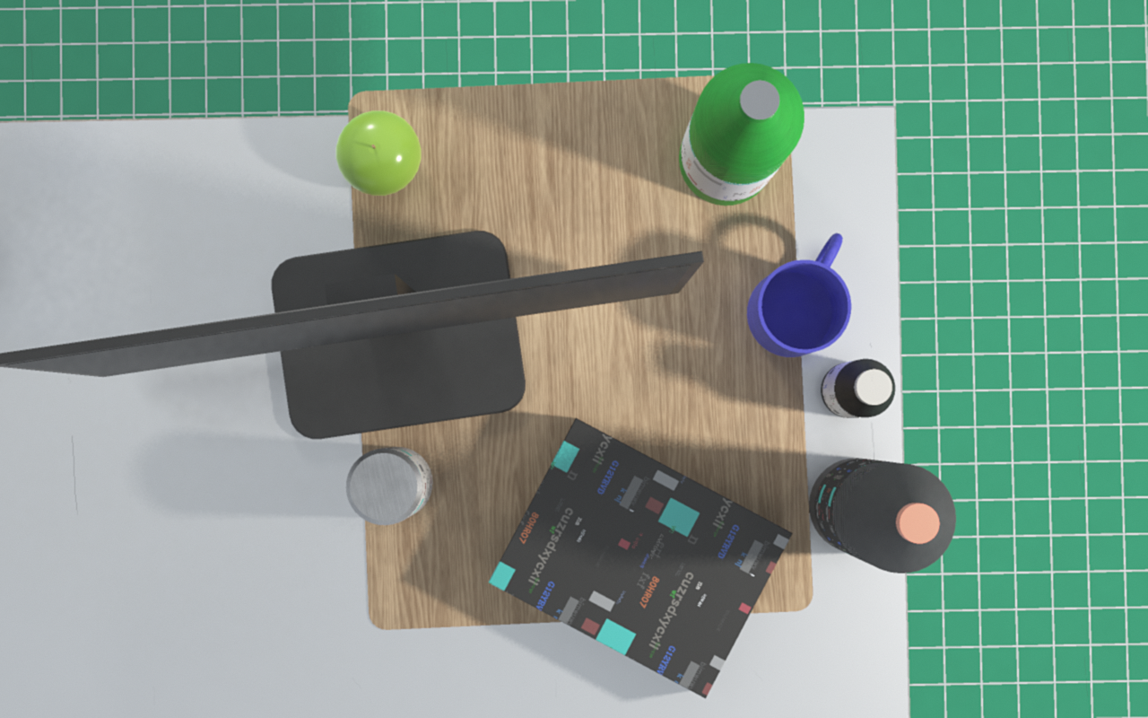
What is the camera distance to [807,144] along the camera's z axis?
1716 millimetres

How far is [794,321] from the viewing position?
67.12 inches

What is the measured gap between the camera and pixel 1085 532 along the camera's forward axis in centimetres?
243.5

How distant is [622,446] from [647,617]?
0.15 m

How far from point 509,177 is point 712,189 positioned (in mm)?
202

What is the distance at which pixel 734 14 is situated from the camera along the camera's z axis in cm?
245.9

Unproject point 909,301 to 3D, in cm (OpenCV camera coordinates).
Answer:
(44.6, -7.7, 244.6)

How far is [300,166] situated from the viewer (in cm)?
171.5

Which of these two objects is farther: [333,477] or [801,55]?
[801,55]

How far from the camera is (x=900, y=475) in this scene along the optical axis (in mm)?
1456

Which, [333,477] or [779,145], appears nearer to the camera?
[779,145]

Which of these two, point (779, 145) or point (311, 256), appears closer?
point (779, 145)

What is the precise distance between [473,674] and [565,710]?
9.1 cm

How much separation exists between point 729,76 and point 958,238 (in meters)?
1.06

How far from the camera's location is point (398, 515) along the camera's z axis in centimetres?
158.1

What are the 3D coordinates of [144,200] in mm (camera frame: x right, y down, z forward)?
(-399, -147, 1714)

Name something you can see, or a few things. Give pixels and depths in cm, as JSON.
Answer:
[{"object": "mug", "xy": [801, 305], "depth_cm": 170.5}]

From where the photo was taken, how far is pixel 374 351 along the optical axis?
1698mm
